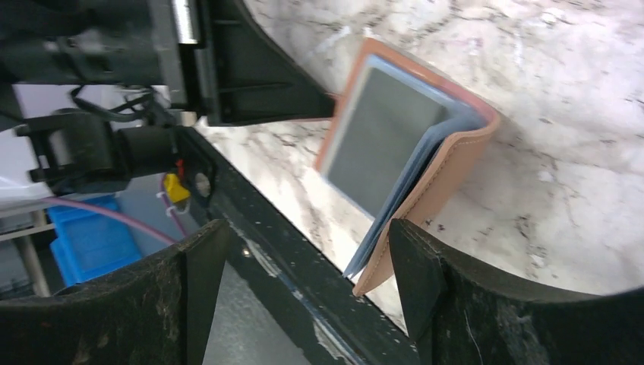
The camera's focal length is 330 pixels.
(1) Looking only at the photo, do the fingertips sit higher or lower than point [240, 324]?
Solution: higher
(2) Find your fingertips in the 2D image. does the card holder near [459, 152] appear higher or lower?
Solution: higher
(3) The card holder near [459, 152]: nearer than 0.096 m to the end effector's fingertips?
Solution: yep
